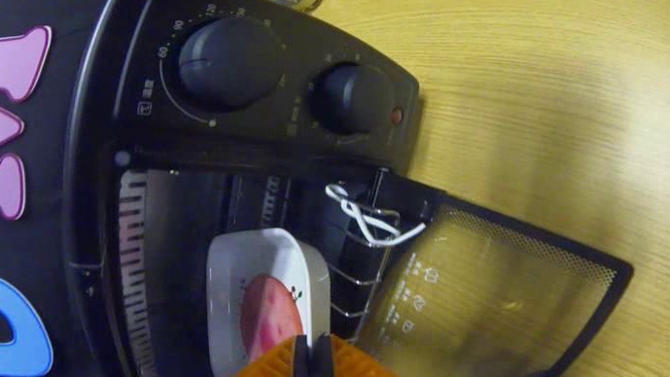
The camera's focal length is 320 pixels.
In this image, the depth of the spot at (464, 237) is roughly 19cm.
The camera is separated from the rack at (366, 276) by 17cm.
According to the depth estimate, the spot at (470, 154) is 19cm from the camera.
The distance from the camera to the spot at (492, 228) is 17cm.
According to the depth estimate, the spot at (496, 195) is 17cm from the camera.
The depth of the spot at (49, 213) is 39cm.
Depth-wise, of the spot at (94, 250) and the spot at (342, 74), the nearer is the spot at (94, 250).
